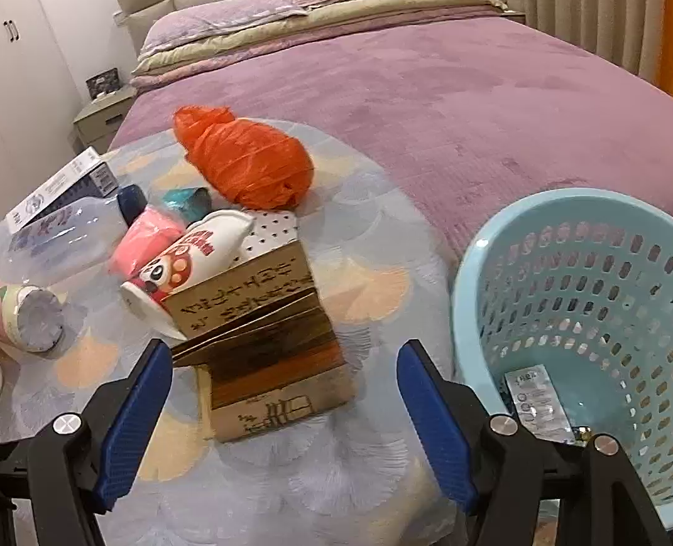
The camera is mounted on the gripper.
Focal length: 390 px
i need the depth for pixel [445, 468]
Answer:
8.1cm
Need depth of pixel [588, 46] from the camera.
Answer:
144.3cm
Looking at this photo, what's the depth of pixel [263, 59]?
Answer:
127.8cm
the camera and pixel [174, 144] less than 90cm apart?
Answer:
Yep
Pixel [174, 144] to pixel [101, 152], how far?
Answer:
190.0cm
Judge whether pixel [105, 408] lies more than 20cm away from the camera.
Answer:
Nope
